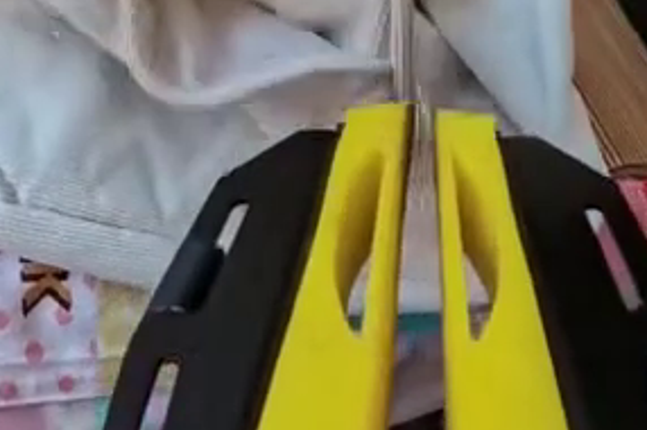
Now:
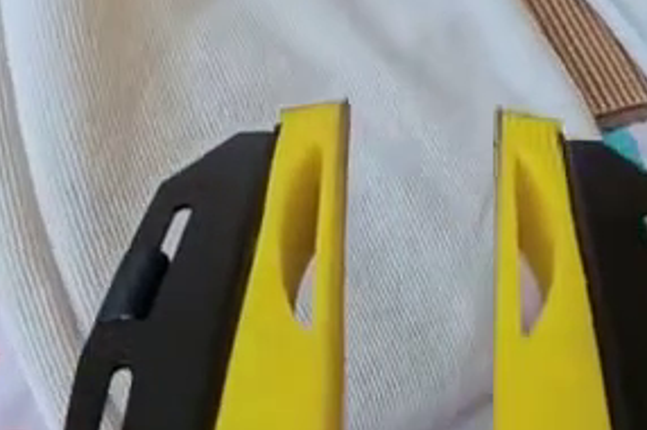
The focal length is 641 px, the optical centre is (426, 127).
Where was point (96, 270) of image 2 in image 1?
out of view
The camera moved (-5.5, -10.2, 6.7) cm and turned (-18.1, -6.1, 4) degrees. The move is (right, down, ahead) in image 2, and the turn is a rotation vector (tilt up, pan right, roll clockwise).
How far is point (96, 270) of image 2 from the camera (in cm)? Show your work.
Same point in image 1: out of view, so can't triangulate
Depth ≈ 20.7 cm
